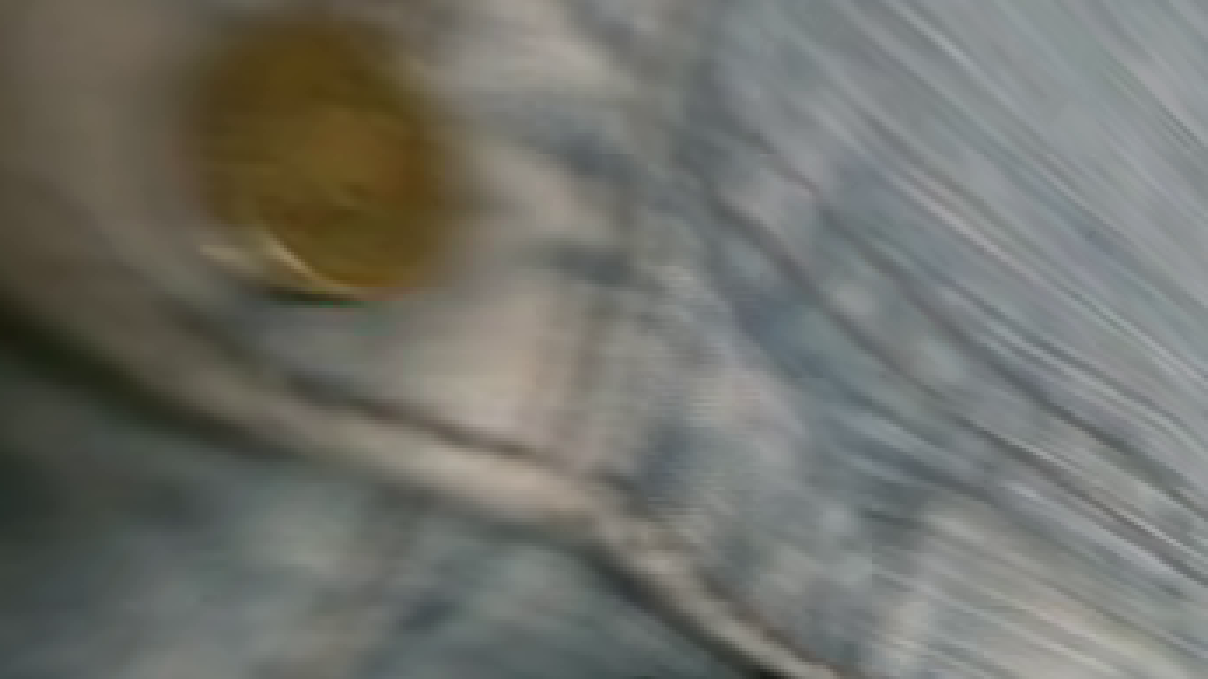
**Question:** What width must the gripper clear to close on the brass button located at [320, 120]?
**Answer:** Approximately 0.017 m.

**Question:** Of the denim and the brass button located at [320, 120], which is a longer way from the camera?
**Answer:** It's the denim.

